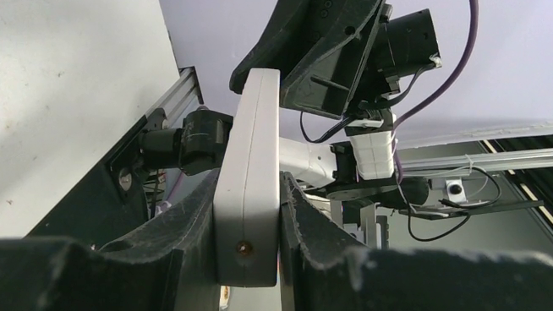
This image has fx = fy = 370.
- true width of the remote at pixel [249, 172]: 1.9cm
